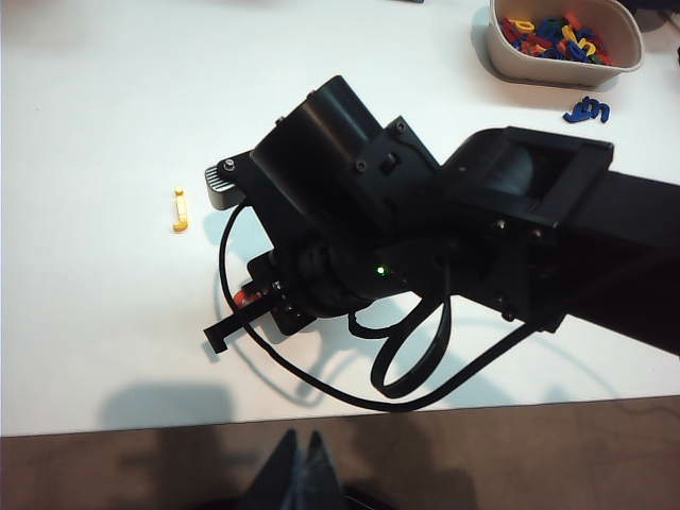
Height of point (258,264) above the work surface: 9.6 cm.
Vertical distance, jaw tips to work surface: 31.2 cm.
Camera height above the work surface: 41.4 cm.
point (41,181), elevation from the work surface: 0.0 cm.
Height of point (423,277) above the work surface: 22.8 cm.
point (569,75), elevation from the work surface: 2.2 cm.
